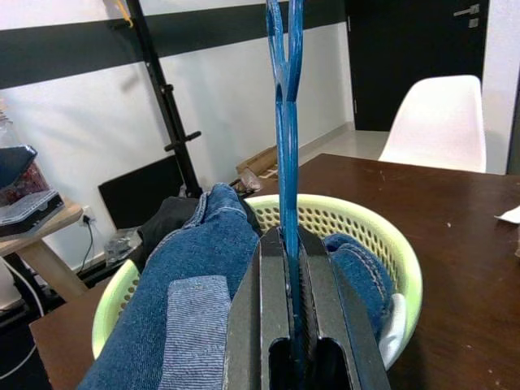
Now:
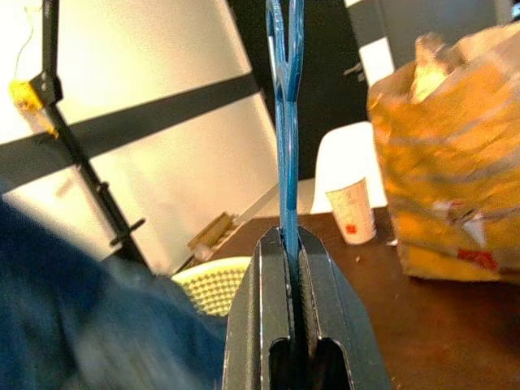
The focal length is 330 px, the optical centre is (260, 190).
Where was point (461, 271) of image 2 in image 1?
out of view
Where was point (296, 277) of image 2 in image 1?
on the gripper
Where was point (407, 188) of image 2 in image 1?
out of view
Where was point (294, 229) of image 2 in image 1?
on the gripper
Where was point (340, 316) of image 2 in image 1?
on the gripper
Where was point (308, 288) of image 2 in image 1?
on the gripper
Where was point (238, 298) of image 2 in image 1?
on the gripper
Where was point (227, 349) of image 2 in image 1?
on the gripper
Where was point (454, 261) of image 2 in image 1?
out of view
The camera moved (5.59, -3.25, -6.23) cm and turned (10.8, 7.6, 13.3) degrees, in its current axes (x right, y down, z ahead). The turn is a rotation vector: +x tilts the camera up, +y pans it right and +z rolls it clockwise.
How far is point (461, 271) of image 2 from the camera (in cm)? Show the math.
In image 1: out of view, so can't triangulate
Depth ≈ 39.2 cm
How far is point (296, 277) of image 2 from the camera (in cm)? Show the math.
In image 1: it moves with the camera, so can't triangulate
Depth ≈ 8.9 cm
